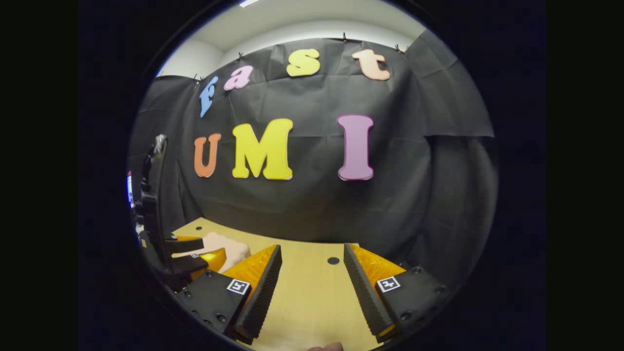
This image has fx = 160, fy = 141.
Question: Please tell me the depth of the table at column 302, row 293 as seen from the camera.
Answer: The table at column 302, row 293 sits about 45.6 cm away.

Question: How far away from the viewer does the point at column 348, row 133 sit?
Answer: It's 68.2 cm away.

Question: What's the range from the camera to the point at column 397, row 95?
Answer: Roughly 60.7 cm from the viewpoint.

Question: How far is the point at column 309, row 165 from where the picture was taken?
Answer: Close to 74.5 cm.

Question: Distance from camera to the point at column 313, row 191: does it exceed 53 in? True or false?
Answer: false

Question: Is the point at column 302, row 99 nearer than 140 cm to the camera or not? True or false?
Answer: true

